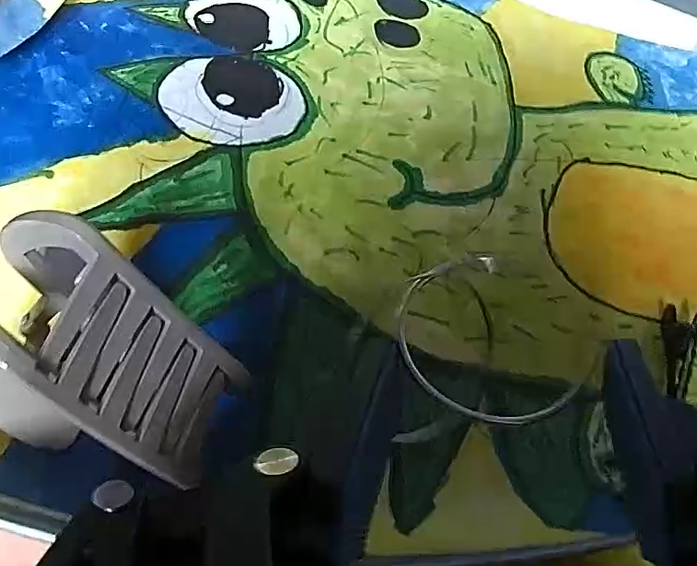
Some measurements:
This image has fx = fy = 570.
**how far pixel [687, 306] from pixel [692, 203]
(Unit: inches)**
Just about 2.2 in.

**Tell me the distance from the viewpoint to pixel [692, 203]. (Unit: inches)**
8.0 in or so.

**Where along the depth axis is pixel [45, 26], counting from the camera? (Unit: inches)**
Roughly 7.5 in.

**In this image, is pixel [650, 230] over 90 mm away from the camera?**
Yep.

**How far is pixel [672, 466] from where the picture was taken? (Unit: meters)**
Estimated at 0.072 m.

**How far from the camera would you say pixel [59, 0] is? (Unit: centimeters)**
It's roughly 19.0 cm from the lens.

